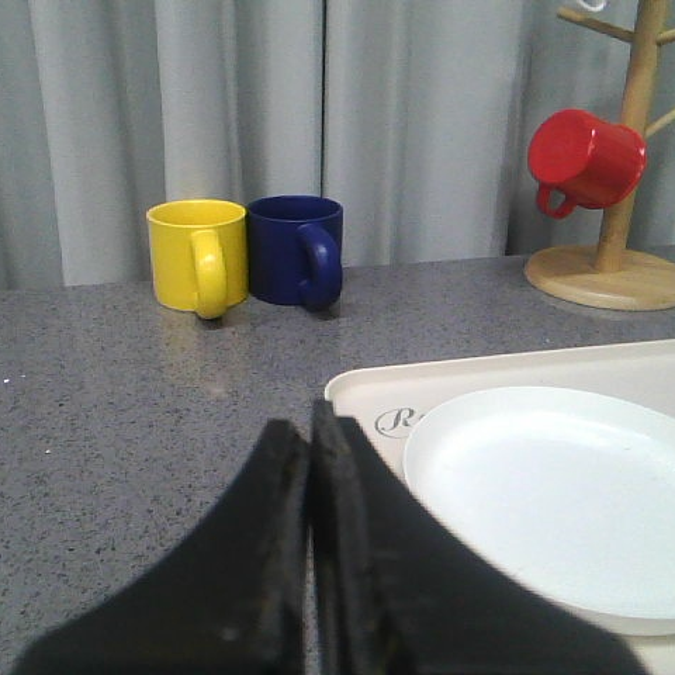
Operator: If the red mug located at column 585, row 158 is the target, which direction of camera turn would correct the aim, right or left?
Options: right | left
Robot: right
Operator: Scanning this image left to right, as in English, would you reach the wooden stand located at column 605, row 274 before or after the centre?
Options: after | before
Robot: after
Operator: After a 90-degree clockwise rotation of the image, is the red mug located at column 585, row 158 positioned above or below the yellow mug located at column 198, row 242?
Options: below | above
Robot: below
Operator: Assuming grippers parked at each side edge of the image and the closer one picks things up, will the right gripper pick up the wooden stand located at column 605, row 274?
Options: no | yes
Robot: yes
